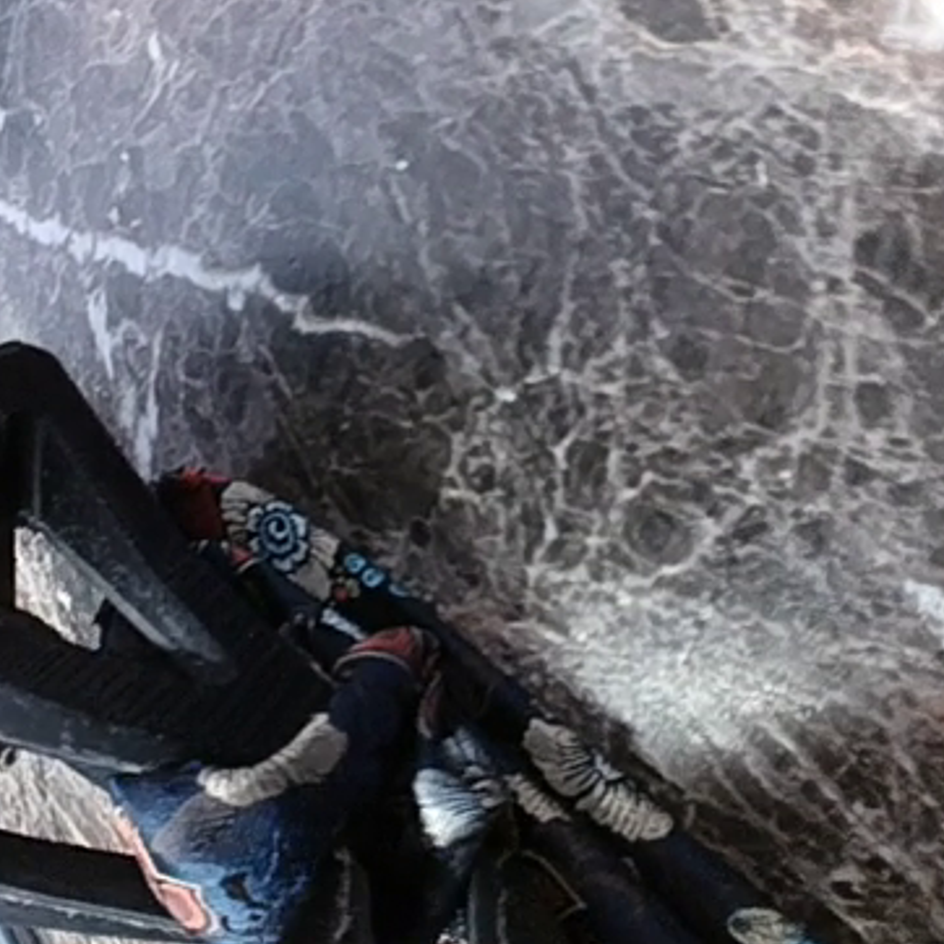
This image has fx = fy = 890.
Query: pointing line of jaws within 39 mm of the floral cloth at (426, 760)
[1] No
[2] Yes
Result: [2]
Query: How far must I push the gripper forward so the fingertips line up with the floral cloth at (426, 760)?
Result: 6 mm
